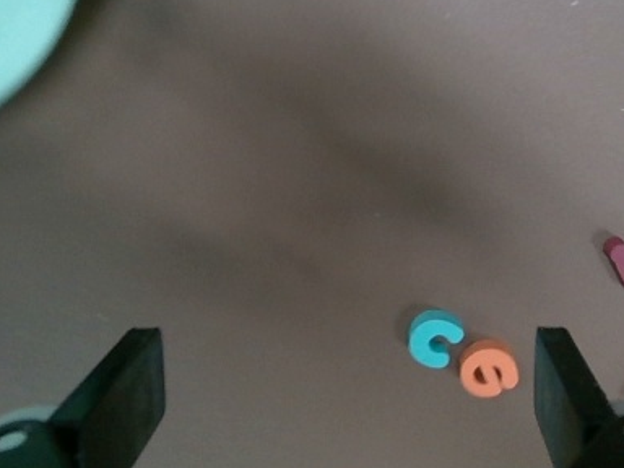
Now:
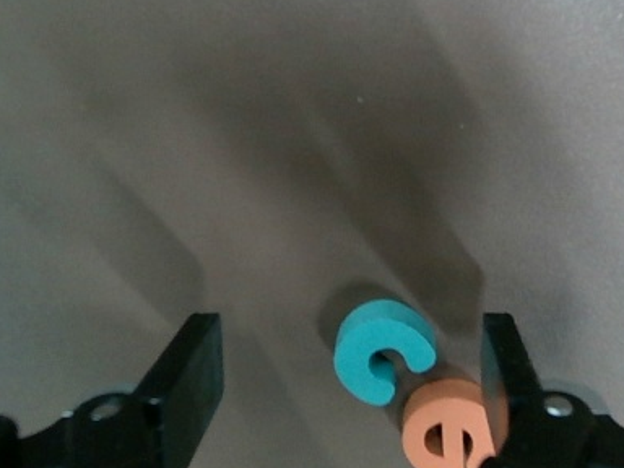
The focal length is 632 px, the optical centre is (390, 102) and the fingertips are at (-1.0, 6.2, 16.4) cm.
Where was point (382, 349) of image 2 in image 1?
[434, 336]
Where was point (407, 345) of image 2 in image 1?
[447, 331]
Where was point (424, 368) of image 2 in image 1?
[459, 339]
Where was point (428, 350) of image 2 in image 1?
[458, 330]
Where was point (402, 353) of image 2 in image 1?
[445, 336]
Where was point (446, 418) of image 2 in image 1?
[481, 362]
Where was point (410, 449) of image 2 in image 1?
[466, 384]
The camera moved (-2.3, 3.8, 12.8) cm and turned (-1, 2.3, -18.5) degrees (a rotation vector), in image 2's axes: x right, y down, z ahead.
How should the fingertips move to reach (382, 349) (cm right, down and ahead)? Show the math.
Match in image 1: (434, 336)
Lens distortion: small
With the camera's turn undone = (434, 336) rotated by (1, -2.3, 18.5) degrees = (335, 322)
Disparity in x = 335 − 382 = -47 px
Pixels from centre = 335 − 390 = -55 px
Depth = (focal length × move right − pixels from centre × move ahead) ÷ disparity = (632 × (-2.3) − (-55) × 12.8) ÷ (-47) = (-1453.6 − (-704)) ÷ (-47) = -749.6 ÷ (-47) = 15.9 cm
Right of the camera = (x − centre x) × depth ÷ focal length = (382 − 390) × 15.9 ÷ 632 = -0.2 cm
Down from the camera = (y − centre y) × depth ÷ focal length = (349 − 102) × 15.9 ÷ 632 = 6.2 cm
From the fingertips = (right, down, depth) − fingertips = (-0.2, 6.2, 15.9) − (-1.0, 6.2, 16.4) = (0.8, 0.0, -0.5) cm
Between the fingers? yes
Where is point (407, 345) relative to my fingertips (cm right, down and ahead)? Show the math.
Match in image 1: (447, 331)
Lens distortion: small
With the camera's turn undone = (447, 331) rotated by (1, -2.3, 18.5) degrees = (348, 321)
Disparity in x = 348 − 407 = -59 px
Pixels from centre = 348 − 390 = -42 px
Depth = (focal length × move right − pixels from centre × move ahead) ÷ disparity = (632 × (-2.3) − (-42) × 12.8) ÷ (-59) = (-1453.6 − (-537.6)) ÷ (-59) = -916 ÷ (-59) = 15.5 cm
Right of the camera = (x − centre x) × depth ÷ focal length = (407 − 390) × 15.5 ÷ 632 = 0.4 cm
Down from the camera = (y − centre y) × depth ÷ focal length = (345 − 102) × 15.5 ÷ 632 = 6.0 cm
From the fingertips = (right, down, depth) − fingertips = (0.4, 6.0, 15.5) − (-1.0, 6.2, 16.4) = (1.4, -0.2, -0.9) cm
Between the fingers? yes
